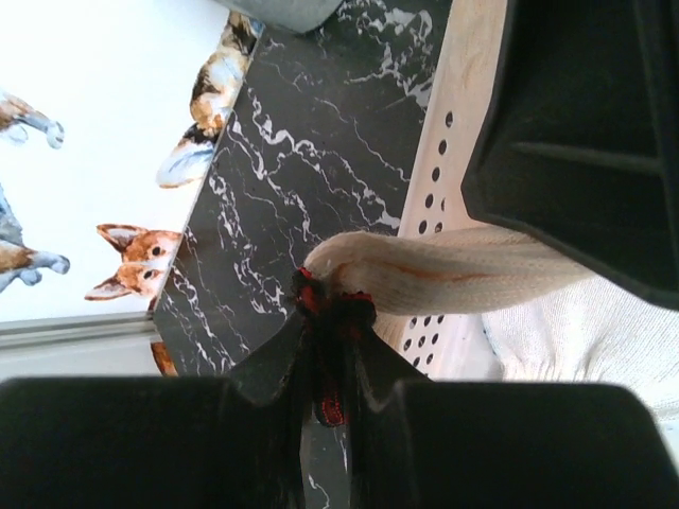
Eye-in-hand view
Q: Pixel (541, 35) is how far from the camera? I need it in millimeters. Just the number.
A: 80
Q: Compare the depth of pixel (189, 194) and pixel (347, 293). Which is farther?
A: pixel (189, 194)
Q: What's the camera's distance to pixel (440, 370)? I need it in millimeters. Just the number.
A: 287
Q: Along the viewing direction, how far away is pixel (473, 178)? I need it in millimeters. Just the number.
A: 124
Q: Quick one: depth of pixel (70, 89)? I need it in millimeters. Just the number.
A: 433
